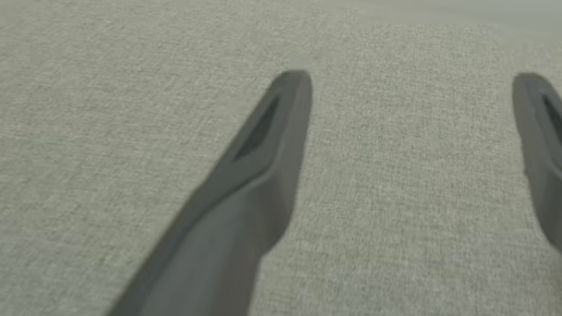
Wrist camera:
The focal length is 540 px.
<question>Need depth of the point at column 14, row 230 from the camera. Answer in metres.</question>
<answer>~0.234 metres</answer>
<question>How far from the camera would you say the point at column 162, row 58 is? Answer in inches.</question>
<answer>~12.5 inches</answer>
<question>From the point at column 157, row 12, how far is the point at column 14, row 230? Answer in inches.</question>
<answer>~7.1 inches</answer>
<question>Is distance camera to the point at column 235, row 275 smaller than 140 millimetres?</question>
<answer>yes</answer>
